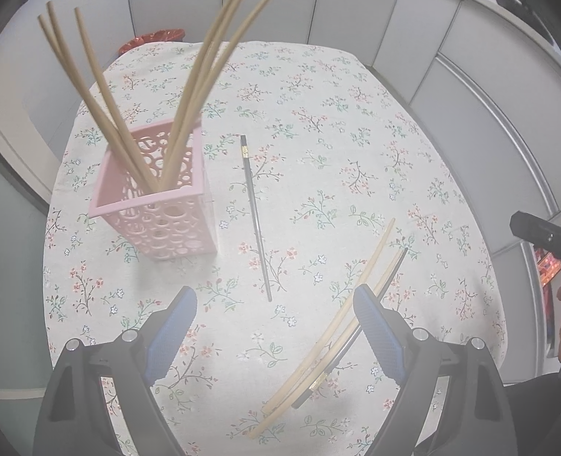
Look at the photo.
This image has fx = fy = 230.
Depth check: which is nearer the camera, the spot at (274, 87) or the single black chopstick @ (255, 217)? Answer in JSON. {"answer": "single black chopstick @ (255, 217)"}
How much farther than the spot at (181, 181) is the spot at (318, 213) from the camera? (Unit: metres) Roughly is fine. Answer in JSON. {"answer_m": 0.04}
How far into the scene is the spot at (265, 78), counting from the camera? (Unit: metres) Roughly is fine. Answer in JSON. {"answer_m": 0.33}
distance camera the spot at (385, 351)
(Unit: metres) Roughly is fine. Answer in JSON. {"answer_m": 0.07}
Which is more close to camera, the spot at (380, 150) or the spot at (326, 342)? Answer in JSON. {"answer": "spot at (326, 342)"}
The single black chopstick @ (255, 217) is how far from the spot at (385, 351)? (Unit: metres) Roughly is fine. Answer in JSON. {"answer_m": 0.17}
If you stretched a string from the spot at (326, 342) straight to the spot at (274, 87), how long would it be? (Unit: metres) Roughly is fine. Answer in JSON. {"answer_m": 0.37}
